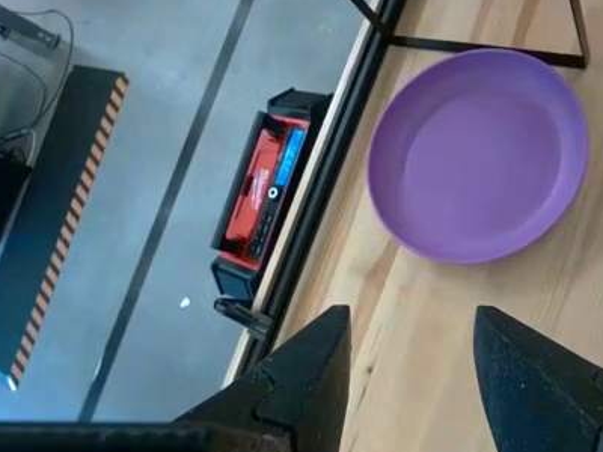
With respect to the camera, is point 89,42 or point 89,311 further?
point 89,42

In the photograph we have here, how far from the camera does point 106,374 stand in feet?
6.597

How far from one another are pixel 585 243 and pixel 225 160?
1642mm

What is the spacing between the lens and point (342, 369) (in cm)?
9.1

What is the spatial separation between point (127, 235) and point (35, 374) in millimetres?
760

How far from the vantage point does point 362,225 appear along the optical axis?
1.605 feet

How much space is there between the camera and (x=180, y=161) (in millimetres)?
2055

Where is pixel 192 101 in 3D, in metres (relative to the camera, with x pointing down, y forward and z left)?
(-0.508, 2.103, 0.436)

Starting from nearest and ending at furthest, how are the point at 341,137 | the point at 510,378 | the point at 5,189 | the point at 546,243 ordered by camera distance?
the point at 510,378 → the point at 546,243 → the point at 341,137 → the point at 5,189

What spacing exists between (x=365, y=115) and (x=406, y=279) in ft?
0.597

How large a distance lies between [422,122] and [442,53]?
0.077 m

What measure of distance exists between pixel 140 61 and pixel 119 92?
17.4 centimetres

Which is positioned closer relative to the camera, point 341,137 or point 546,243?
point 546,243

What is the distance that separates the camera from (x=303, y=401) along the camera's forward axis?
0.064m

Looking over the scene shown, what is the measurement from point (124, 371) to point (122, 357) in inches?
2.10

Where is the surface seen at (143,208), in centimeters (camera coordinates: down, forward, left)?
(-6.9, 211.1, 63.1)

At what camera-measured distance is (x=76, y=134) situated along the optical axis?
8.117ft

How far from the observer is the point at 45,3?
9.865 feet

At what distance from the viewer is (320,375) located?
0.072 m

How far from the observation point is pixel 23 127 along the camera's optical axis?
282.7cm

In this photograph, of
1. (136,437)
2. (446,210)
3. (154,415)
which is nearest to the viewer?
(136,437)

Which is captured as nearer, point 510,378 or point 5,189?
point 510,378

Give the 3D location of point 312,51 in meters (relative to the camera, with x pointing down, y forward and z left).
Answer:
(-0.624, 1.785, -0.047)
